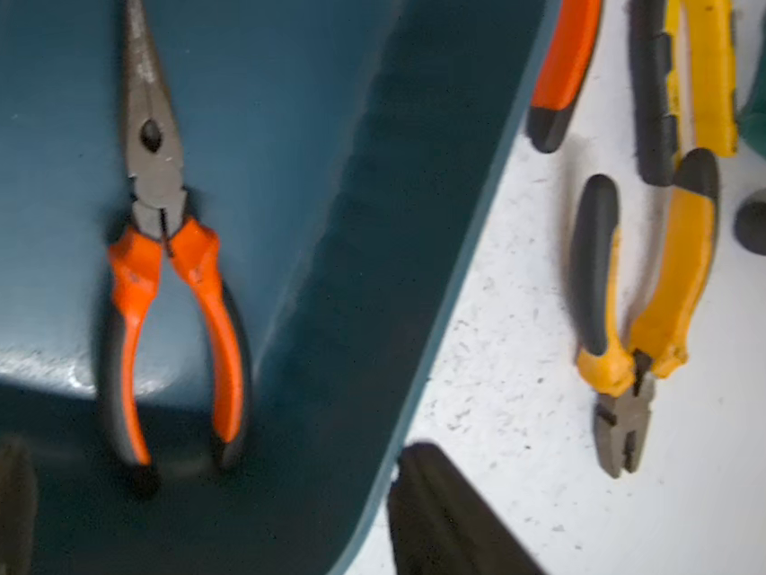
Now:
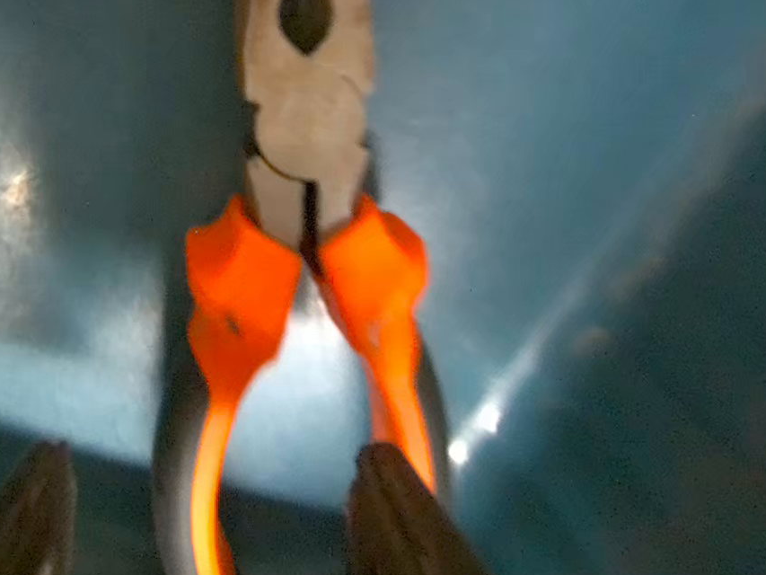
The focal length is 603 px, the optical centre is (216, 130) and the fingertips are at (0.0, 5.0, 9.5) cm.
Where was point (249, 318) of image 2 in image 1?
[141, 276]
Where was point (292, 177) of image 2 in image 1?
[153, 207]
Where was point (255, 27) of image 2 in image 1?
[131, 144]
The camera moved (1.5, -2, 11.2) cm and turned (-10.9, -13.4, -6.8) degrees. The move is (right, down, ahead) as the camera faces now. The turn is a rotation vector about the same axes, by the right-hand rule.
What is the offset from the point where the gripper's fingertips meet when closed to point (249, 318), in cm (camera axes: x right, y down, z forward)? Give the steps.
Match in image 1: (141, 276)
Lens distortion: small
With the camera's turn undone = (141, 276) rotated by (10.9, 13.4, 6.8) degrees = (273, 157)
Parallax in y = 157 - 318 = -161 px
Pixels from centre = 157 - 130 = 27 px
Depth = (focal length * move down - pixels from centre * move ahead) / parallax = (603 * (-2) - 27 * 11.2) / (-161) = (-1206 - 302.4) / (-161) = -1508.4 / (-161) = 9.4 cm
Right of the camera ≈ 0.5 cm
Down from the camera ≈ 2.7 cm
From the fingertips = (right, down, depth) - fingertips = (0.5, 2.7, 9.4) - (0.0, 5.0, 9.5) = (0.5, -2.3, -0.1) cm
If I closed now, would that point be between the fingertips? no
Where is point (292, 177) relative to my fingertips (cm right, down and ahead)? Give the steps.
Match in image 1: (153, 207)
Lens distortion: small
With the camera's turn undone = (153, 207) rotated by (10.9, 13.4, 6.8) degrees = (293, 92)
Parallax in y = 92 - 177 = -85 px
Pixels from centre = 92 - 130 = -38 px
Depth = (focal length * move down - pixels from centre * move ahead) / parallax = (603 * (-2) - (-38) * 11.2) / (-85) = (-1206 - (-425.6)) / (-85) = -780.4 / (-85) = 9.2 cm
Right of the camera = (x - centre x) * depth / focal length = (292 - 216) * 9.2 / 603 = 1.2 cm
Down from the camera = (y - centre y) * depth / focal length = (177 - 130) * 9.2 / 603 = 0.7 cm
From the fingertips = (right, down, depth) - fingertips = (1.2, 0.7, 9.2) - (0.0, 5.0, 9.5) = (1.2, -4.3, -0.3) cm
If I closed now, would that point be between the fingertips? no
